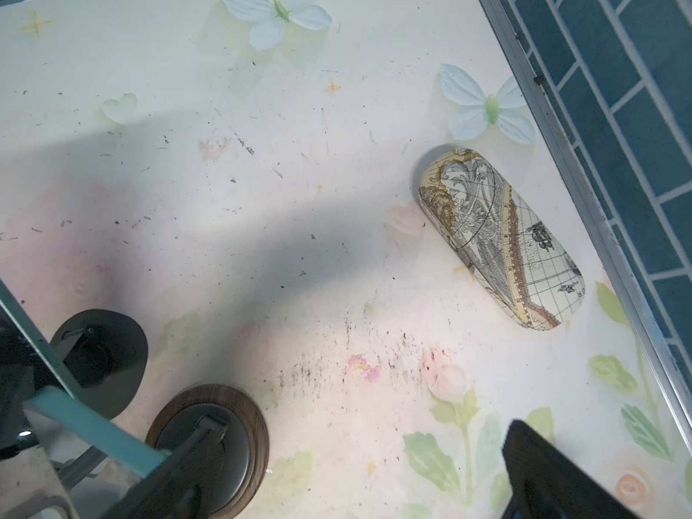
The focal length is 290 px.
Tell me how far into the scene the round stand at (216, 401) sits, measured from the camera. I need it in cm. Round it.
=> 23 cm
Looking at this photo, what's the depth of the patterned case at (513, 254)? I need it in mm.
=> 229 mm
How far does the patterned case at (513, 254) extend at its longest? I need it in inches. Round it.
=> 6 in
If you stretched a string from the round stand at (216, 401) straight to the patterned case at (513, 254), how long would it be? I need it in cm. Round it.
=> 26 cm
